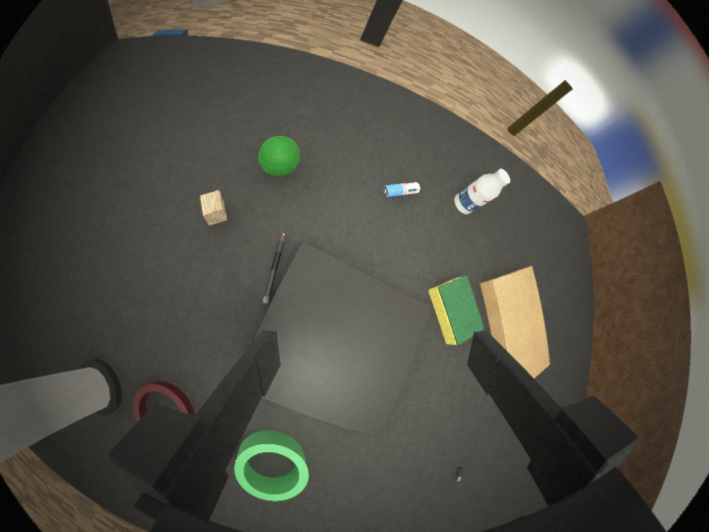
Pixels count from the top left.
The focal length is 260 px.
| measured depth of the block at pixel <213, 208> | 12.4 inches |
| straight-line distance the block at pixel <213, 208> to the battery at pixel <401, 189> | 12.3 inches |
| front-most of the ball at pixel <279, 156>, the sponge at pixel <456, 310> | the ball |
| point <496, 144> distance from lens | 24.2 inches |
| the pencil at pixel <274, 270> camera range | 13.9 inches |
